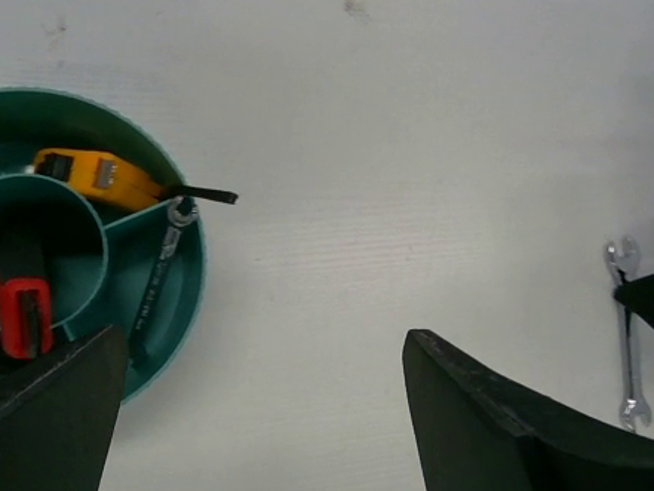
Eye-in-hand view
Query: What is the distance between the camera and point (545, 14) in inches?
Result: 18.4
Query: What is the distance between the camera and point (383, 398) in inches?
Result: 15.2
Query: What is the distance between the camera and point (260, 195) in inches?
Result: 14.7
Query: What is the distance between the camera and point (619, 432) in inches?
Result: 3.3
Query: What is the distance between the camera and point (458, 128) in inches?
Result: 16.9
